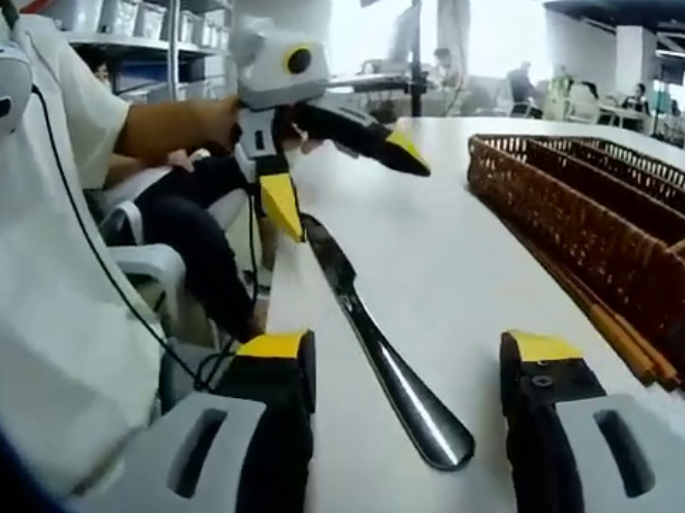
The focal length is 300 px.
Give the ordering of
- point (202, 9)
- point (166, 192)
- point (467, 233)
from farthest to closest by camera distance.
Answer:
point (202, 9), point (166, 192), point (467, 233)

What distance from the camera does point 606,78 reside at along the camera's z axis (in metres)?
2.915

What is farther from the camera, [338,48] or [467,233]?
[338,48]

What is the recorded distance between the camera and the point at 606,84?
2960mm

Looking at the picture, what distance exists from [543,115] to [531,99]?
288mm

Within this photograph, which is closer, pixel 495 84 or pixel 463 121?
pixel 463 121

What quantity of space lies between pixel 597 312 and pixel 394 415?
12.0 centimetres

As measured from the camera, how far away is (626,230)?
0.107m

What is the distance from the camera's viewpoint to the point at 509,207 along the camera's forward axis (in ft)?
0.738

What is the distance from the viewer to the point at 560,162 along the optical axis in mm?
237

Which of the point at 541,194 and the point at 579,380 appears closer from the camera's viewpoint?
the point at 579,380

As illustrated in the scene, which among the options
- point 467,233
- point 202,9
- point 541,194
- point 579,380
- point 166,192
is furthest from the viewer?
point 202,9

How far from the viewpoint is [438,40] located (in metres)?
3.081

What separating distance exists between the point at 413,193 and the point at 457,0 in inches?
172.93

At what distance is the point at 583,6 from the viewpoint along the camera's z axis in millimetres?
2335

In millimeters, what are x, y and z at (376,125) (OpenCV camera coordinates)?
(27, -112, 241)

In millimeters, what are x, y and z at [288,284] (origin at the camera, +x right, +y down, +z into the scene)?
(-34, 18, 185)

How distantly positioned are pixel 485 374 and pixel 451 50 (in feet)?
14.152

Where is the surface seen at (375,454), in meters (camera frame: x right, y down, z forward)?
(0.008, 0.074, 0.094)

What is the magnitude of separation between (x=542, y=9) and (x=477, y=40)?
1.421 metres

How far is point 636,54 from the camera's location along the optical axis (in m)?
2.138

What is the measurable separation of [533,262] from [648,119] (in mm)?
4091

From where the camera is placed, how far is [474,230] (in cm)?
21.8
